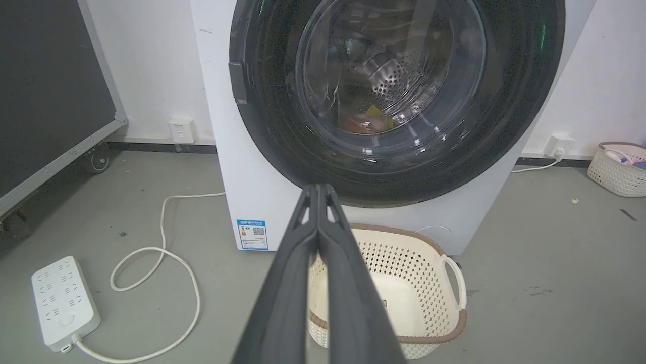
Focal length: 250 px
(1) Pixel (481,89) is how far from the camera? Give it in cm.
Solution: 40 centimetres.
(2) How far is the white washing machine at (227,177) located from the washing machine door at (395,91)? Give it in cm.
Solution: 38 centimetres.
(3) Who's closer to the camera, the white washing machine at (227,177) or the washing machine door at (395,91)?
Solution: The washing machine door.
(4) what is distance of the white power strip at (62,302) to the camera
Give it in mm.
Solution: 530 millimetres.
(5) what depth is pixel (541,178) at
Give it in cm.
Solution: 107 centimetres.
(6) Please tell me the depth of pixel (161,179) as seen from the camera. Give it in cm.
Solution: 98 centimetres.
